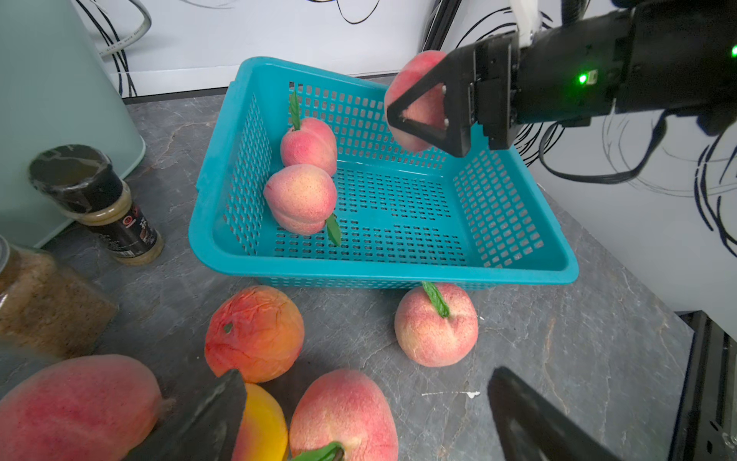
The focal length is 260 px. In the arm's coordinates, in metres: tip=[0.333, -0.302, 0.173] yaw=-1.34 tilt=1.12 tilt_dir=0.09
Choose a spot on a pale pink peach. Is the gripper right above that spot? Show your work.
Pale pink peach: pixel (344, 415)
Spot straight below the gripper: (324, 404)
Offset right in the picture ≈ 0.014 m
Offset up in the picture ≈ -0.005 m
Picture right, in the arm's axes = (cos(yaw), sin(yaw)) = (cos(-1.34), sin(-1.34)) = (0.229, -0.973)
Picture up, in the arm's axes = (-sin(yaw), cos(yaw)) = (0.973, 0.229)
Move = offset right × picture right + offset up × picture up = 0.014 × (0.229, -0.973) + (-0.005) × (0.973, 0.229) = (-0.002, -0.015) m
New position = tip + move = (0.333, -0.302) + (-0.002, -0.015) = (0.331, -0.317) m
Distance to move = √((-0.002)² + (-0.015)²) = 0.015 m
Lined up (within 0.02 m)? 0.015 < 0.02, so yes
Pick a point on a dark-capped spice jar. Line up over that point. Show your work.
Dark-capped spice jar: pixel (100, 203)
Spot straight below the gripper: (324, 404)
Offset right in the picture ≈ -0.175 m
Offset up in the picture ≈ 0.109 m
Picture right, in the arm's axes = (cos(yaw), sin(yaw)) = (cos(-1.34), sin(-1.34)) = (0.229, -0.973)
Picture up, in the arm's axes = (-sin(yaw), cos(yaw)) = (0.973, 0.229)
Move = offset right × picture right + offset up × picture up = -0.175 × (0.229, -0.973) + 0.109 × (0.973, 0.229) = (0.066, 0.195) m
New position = tip + move = (0.333, -0.302) + (0.066, 0.195) = (0.399, -0.107) m
Distance to move = √(0.066² + 0.195²) = 0.206 m
Already lined up (within 0.02 m)? 0.206 ≥ 0.02, so no
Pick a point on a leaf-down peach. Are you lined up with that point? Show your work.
Leaf-down peach: pixel (301, 197)
Spot straight below the gripper: (324, 404)
Offset right in the picture ≈ -0.040 m
Offset up in the picture ≈ 0.162 m
Picture right, in the arm's axes = (cos(yaw), sin(yaw)) = (cos(-1.34), sin(-1.34)) = (0.229, -0.973)
Picture up, in the arm's axes = (-sin(yaw), cos(yaw)) = (0.973, 0.229)
Move = offset right × picture right + offset up × picture up = -0.040 × (0.229, -0.973) + 0.162 × (0.973, 0.229) = (0.148, 0.076) m
New position = tip + move = (0.333, -0.302) + (0.148, 0.076) = (0.481, -0.226) m
Distance to move = √(0.148² + 0.076²) = 0.166 m
Lined up (within 0.02 m)? 0.166 ≥ 0.02, so no
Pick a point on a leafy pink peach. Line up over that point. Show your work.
Leafy pink peach: pixel (437, 325)
Spot straight below the gripper: (324, 404)
Offset right in the picture ≈ 0.095 m
Offset up in the picture ≈ 0.058 m
Picture right, in the arm's axes = (cos(yaw), sin(yaw)) = (cos(-1.34), sin(-1.34)) = (0.229, -0.973)
Picture up, in the arm's axes = (-sin(yaw), cos(yaw)) = (0.973, 0.229)
Move = offset right × picture right + offset up × picture up = 0.095 × (0.229, -0.973) + 0.058 × (0.973, 0.229) = (0.078, -0.079) m
New position = tip + move = (0.333, -0.302) + (0.078, -0.079) = (0.411, -0.381) m
Distance to move = √(0.078² + (-0.079)²) = 0.111 m
Already lined up (within 0.02 m)? 0.111 ≥ 0.02, so no
